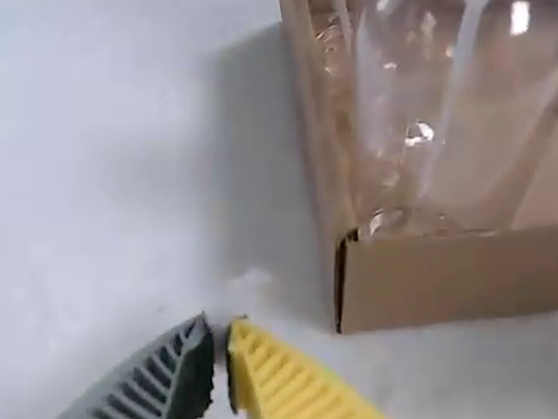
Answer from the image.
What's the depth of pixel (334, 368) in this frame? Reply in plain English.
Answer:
Around 0.167 m.
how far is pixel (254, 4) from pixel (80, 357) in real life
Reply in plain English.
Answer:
It's about 0.187 m.
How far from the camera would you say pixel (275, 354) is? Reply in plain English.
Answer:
Roughly 0.118 m from the viewpoint.
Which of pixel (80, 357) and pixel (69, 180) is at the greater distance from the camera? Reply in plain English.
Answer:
Pixel (69, 180) is more distant.
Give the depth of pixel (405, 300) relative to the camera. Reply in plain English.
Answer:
Estimated at 0.147 m.
